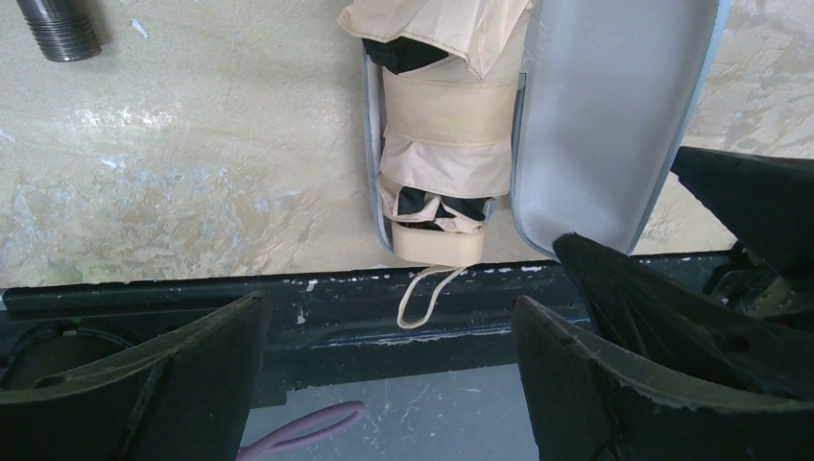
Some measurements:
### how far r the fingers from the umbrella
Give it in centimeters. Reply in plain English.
It's 9.2 centimeters.

